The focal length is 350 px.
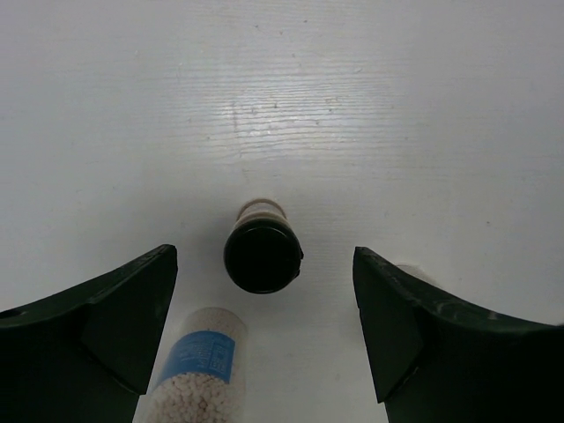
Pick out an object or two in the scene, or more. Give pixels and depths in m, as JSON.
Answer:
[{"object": "blue-labelled bottle", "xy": [198, 371], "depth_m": 0.205}, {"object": "dark jar", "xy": [263, 257], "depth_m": 0.180}]

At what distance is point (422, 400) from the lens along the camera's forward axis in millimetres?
78

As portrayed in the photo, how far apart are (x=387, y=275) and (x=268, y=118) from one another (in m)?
0.195

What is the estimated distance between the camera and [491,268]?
30.0 cm

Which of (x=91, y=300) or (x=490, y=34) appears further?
(x=490, y=34)

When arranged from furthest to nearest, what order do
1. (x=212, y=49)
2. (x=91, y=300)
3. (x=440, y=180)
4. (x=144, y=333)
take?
1. (x=440, y=180)
2. (x=212, y=49)
3. (x=144, y=333)
4. (x=91, y=300)

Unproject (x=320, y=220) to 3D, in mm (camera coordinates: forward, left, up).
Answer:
(286, -37, -5)

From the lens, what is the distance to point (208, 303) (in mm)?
292

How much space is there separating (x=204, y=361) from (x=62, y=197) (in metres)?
0.174

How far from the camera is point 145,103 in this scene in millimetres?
265

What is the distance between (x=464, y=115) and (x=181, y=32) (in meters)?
0.233

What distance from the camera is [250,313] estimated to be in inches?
11.63

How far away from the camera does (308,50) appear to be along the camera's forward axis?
10.45 inches

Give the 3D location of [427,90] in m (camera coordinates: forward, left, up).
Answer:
(0.275, -0.122, 0.099)

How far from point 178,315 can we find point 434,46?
0.302 metres

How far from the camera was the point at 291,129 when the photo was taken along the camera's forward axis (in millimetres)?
274

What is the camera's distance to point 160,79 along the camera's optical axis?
0.864ft

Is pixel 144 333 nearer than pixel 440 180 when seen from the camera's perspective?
Yes
